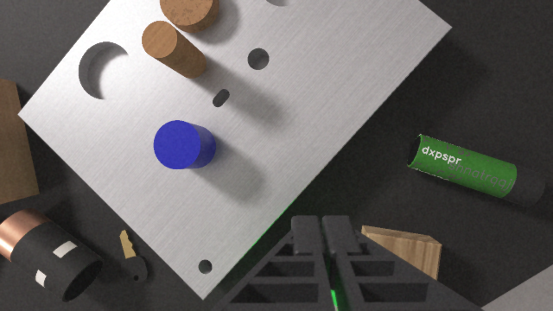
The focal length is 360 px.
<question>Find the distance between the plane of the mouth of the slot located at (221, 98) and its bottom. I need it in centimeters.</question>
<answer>1.2</answer>
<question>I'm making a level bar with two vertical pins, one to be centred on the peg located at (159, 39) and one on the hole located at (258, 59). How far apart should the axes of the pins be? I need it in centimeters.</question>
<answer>4.1</answer>
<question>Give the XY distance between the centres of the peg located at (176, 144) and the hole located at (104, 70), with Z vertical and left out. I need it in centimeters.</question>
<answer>7.7</answer>
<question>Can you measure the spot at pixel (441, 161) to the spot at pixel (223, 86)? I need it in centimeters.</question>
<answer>13.4</answer>
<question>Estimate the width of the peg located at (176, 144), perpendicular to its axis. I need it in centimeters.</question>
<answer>2.6</answer>
